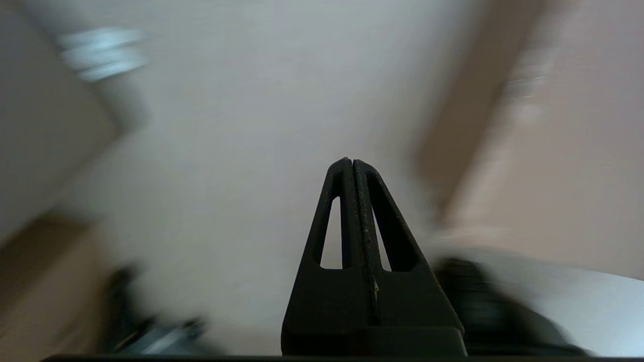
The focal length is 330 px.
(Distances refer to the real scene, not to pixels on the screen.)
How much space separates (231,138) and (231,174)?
0.185ft

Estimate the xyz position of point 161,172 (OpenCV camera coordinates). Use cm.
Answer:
(-23.4, -1.3, 48.0)

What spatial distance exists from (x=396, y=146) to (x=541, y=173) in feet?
0.600

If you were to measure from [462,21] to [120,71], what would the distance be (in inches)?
16.23

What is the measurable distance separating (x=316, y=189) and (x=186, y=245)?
0.247 metres

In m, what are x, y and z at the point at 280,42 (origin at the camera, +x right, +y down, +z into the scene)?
(-0.048, -0.161, 0.385)

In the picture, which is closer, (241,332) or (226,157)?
(226,157)

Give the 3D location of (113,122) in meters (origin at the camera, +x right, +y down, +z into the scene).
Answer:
(-0.281, -0.079, 0.445)

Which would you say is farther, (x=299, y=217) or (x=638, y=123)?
(x=299, y=217)

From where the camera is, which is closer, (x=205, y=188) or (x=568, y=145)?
(x=568, y=145)

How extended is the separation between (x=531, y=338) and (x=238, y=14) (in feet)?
1.834

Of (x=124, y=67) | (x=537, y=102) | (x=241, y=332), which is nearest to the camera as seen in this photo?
(x=537, y=102)

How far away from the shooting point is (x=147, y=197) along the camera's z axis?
50.2cm

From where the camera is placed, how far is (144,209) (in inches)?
20.23

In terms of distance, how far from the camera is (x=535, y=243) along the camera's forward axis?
0.349m

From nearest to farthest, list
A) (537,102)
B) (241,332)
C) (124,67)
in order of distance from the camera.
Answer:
(537,102) < (124,67) < (241,332)

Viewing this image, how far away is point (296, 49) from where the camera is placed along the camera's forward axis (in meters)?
0.390

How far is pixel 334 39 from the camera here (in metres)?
0.383

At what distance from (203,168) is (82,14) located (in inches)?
8.92

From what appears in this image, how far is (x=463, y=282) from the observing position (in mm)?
511

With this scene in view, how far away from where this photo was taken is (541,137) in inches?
11.99

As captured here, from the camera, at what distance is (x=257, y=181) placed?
48.7cm

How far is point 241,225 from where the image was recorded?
53.1cm
